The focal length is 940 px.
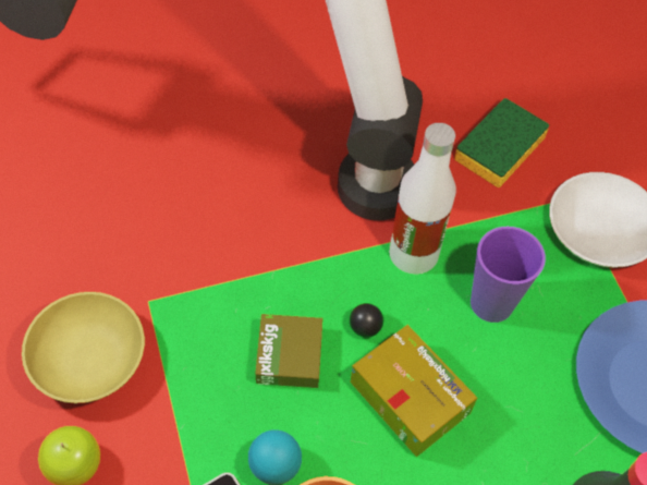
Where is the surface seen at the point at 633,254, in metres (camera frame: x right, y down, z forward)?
(0.373, 0.015, 1.145)

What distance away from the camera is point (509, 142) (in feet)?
3.969

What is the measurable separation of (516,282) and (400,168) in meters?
0.215

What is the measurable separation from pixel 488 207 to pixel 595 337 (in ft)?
0.702

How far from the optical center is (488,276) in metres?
1.012

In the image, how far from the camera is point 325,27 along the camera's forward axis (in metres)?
1.345

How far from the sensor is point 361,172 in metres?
1.139

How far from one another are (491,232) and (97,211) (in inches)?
19.21

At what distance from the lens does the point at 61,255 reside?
113.3 cm

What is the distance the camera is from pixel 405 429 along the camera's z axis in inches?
39.10

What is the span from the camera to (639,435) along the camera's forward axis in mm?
1024

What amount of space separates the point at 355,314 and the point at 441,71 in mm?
420

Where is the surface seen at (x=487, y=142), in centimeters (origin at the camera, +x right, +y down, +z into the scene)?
(20.9, -12.8, 120.9)

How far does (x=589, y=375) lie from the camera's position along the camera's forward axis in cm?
105.5

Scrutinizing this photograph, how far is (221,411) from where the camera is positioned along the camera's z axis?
1034mm

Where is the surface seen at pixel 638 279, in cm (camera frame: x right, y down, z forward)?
(37.8, 4.5, 114.1)
